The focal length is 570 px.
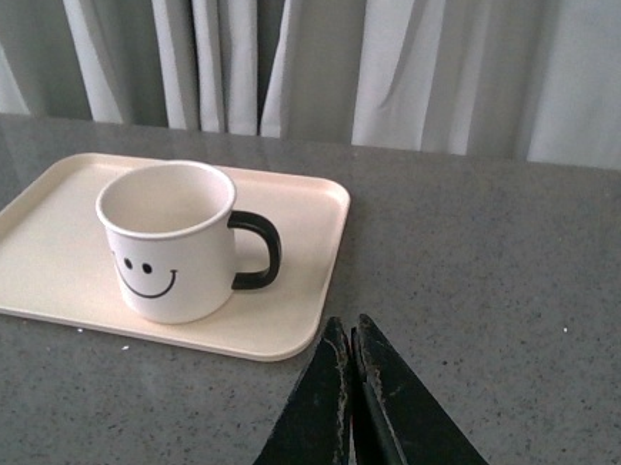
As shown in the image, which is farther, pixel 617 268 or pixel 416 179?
pixel 416 179

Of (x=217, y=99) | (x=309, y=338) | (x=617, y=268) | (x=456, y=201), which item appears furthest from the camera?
(x=217, y=99)

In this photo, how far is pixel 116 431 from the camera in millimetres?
345

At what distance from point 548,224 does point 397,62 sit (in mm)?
211

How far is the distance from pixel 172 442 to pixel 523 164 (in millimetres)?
457

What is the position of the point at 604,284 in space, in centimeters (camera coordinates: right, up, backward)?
(23.4, -4.1, -45.6)

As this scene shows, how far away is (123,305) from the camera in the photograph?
0.429m

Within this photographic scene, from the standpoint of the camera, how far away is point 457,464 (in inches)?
2.63

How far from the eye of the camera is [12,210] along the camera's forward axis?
513 millimetres

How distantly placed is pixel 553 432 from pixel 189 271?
0.814 ft

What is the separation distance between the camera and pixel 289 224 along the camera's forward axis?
0.514 metres

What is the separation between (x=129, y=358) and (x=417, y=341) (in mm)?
200

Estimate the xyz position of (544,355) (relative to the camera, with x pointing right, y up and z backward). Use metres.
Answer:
(0.161, -0.085, -0.396)

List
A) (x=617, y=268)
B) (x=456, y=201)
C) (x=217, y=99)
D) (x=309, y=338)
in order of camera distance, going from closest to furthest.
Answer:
(x=309, y=338) < (x=617, y=268) < (x=456, y=201) < (x=217, y=99)

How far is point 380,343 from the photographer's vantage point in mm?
91

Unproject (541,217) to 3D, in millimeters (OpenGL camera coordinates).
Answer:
(215, 14, -531)

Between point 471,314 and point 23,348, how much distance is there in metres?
0.323

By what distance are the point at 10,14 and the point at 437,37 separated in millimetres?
481

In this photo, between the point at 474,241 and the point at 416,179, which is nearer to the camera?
the point at 474,241

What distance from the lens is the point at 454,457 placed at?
0.222 ft

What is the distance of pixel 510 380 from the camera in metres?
0.380

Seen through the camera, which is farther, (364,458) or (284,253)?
(284,253)

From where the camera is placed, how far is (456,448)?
0.069 meters
